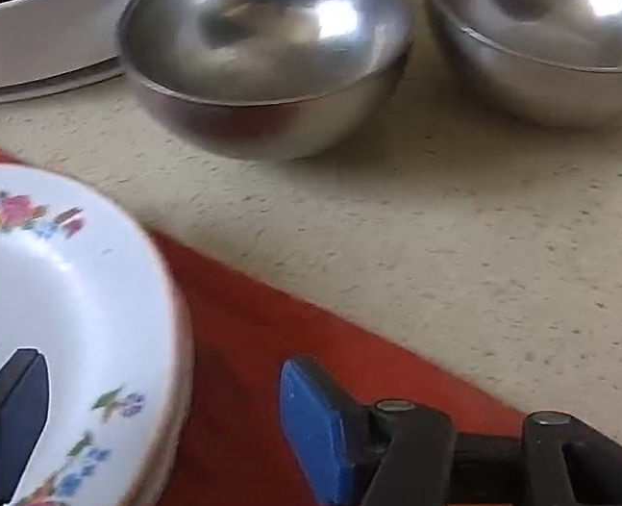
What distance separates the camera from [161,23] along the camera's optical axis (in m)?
0.277

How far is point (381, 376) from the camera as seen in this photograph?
214 millimetres

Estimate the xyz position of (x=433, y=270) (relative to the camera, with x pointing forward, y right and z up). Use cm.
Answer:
(24.4, 4.2, -0.6)

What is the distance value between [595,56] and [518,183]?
73 millimetres

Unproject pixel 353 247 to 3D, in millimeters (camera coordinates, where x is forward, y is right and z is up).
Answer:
(252, 15, 2)

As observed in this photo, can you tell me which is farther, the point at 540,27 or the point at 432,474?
the point at 540,27

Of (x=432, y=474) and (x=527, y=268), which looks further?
(x=527, y=268)

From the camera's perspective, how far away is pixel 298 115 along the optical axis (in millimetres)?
233

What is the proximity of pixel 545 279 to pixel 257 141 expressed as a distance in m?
0.111

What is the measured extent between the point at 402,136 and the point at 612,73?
0.295ft

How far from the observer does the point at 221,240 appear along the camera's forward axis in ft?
0.838

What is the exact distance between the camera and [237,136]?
239 millimetres

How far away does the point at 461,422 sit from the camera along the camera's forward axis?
202 millimetres

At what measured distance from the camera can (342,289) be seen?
0.241 metres

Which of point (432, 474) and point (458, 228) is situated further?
point (458, 228)

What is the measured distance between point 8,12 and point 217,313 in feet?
0.514

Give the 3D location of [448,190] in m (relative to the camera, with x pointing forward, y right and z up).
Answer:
(0.267, 0.052, 0.023)

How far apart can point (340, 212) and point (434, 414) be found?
0.552 feet

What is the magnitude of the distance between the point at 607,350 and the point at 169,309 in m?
0.145

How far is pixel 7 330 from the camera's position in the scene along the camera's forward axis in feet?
0.639

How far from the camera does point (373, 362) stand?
21.7 centimetres
